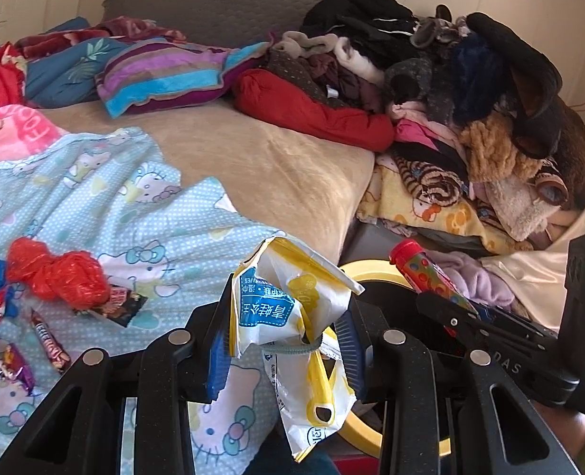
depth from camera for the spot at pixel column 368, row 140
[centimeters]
83.8
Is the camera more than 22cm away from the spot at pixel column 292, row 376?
No
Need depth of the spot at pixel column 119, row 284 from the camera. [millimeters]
264
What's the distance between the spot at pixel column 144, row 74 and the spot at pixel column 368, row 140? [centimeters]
66.6
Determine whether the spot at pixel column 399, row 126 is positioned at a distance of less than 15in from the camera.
No
